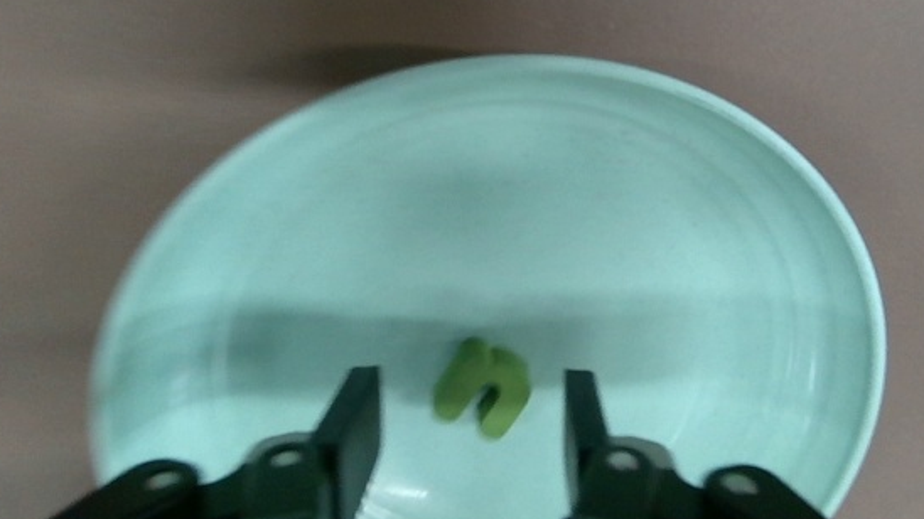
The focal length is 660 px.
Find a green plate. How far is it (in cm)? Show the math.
Location: (594, 216)
Opposite edges: (112, 313), (881, 313)
Span in the image = 881 − 112 = 769 px
True span ≈ 18.4 cm
Distance from the camera = focal length × true span ÷ span in the image = 660 × 18.4 ÷ 769 = 15.8 cm
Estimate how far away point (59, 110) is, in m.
0.154
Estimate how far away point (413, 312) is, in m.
0.176
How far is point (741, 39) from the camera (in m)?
0.165
